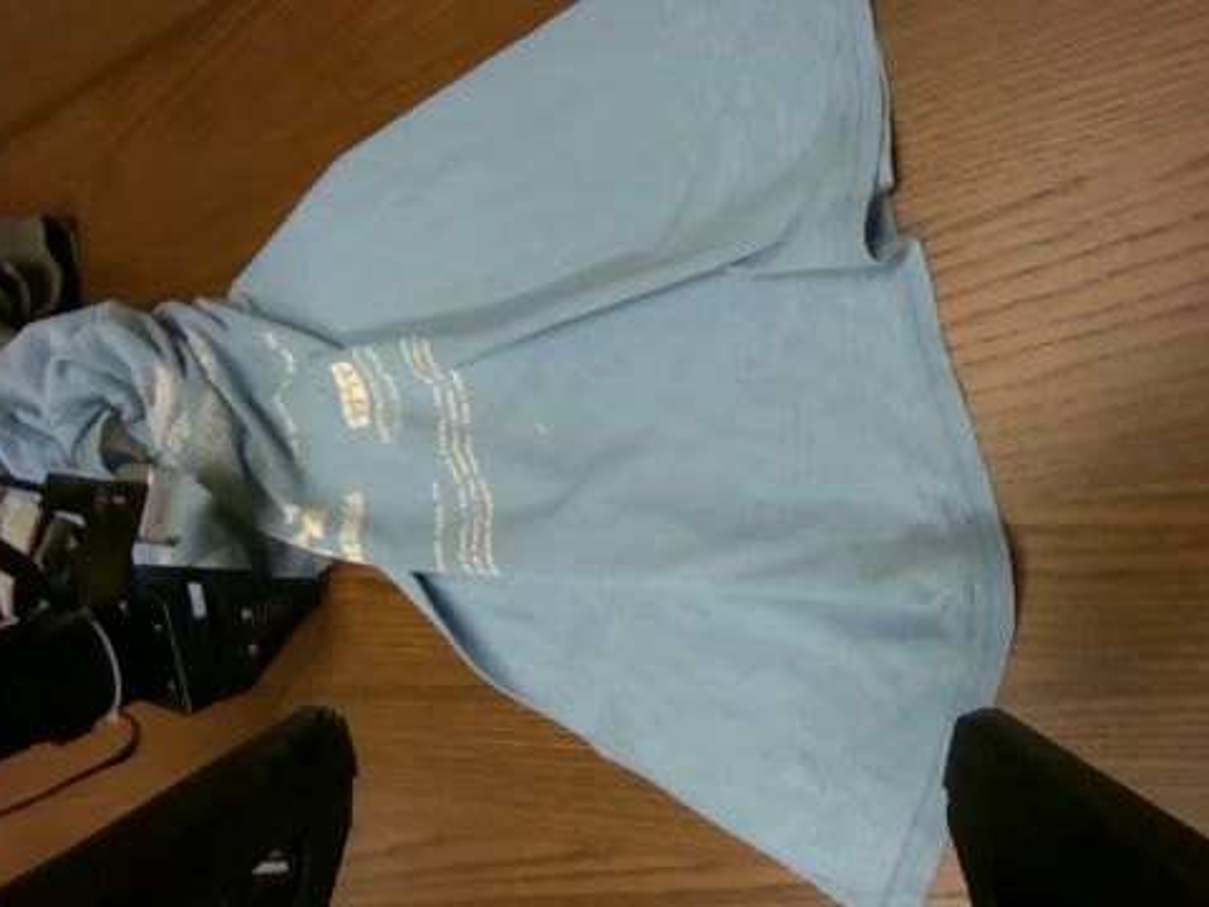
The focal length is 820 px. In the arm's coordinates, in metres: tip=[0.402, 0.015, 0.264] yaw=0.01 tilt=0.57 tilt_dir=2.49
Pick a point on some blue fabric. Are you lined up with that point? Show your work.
Blue fabric: at (562, 386)
Spot straight below the gripper: (947, 481)
Offset right in the image ≈ -0.191 m
Offset up in the image ≈ 0.038 m
Image right, in the arm's axes = (cos(yaw), sin(yaw)) = (cos(0.01), sin(0.01)) = (1.000, 0.010)
Image up, in the arm's axes = (-sin(yaw), cos(yaw)) = (-0.010, 1.000)
Move = offset right * image right + offset up * image up = -0.191 * (1.000, 0.010) + 0.038 * (-0.010, 1.000) = (-0.191, 0.036) m
Goal = tip + move = (0.402, 0.015) + (-0.191, 0.036) = (0.211, 0.051) m
Length of the move = sqrt((-0.191)^2 + 0.036^2) = 0.194 m
Lined up (within 0.02 m)? 0.194 >= 0.02, so no
